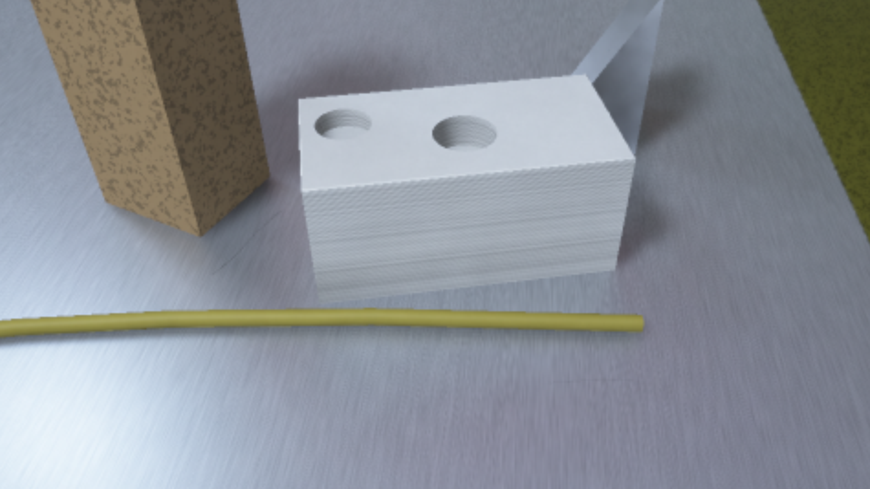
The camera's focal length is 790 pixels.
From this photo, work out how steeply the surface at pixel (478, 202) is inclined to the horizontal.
~90°
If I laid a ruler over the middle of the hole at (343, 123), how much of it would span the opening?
~2.0 cm
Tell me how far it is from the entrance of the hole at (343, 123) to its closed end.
~0.7 cm
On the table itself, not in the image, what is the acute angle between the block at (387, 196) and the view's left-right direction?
~8°
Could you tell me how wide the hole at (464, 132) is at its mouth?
~2.2 cm
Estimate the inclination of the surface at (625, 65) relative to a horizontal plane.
~90°
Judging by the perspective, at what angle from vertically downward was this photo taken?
~49°
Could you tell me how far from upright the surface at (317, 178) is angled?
~89°
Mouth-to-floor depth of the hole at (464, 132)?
~1.2 cm
